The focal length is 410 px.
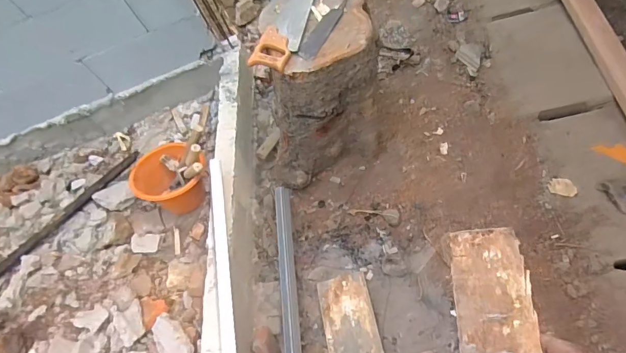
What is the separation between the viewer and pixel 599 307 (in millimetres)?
1232

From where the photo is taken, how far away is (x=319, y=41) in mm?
1164

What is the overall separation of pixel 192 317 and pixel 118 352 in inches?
8.58

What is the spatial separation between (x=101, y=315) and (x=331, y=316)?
73.2 cm

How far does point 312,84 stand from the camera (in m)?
1.160

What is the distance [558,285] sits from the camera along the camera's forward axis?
126.2 centimetres

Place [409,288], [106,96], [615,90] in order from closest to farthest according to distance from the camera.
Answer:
[409,288] < [615,90] < [106,96]

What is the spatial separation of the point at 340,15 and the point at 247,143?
649 millimetres

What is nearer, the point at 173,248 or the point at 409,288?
the point at 409,288

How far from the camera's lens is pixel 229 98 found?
160.3 cm

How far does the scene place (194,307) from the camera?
1379 millimetres

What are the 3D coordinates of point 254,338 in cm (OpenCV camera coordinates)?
(-17.3, 48.9, 127.7)

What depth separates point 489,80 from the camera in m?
1.723

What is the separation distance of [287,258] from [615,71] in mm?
1449

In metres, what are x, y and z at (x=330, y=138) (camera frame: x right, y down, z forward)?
(0.064, -0.135, 1.423)

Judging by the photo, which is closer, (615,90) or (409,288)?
(409,288)

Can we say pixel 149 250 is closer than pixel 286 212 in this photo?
No

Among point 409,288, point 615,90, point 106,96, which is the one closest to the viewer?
point 409,288

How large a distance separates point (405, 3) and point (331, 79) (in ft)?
3.456

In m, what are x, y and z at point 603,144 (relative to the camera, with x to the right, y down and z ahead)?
(1.088, -0.118, 1.449)

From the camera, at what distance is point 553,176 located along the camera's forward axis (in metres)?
1.458

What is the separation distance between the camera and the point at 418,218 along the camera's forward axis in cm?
143.3

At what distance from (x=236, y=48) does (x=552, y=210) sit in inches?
54.56
